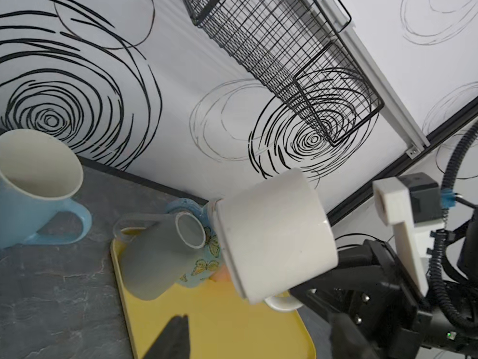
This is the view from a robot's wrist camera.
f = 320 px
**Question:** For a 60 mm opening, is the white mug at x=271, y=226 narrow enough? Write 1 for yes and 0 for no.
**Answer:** 0

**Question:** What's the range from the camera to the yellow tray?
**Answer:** 523 mm

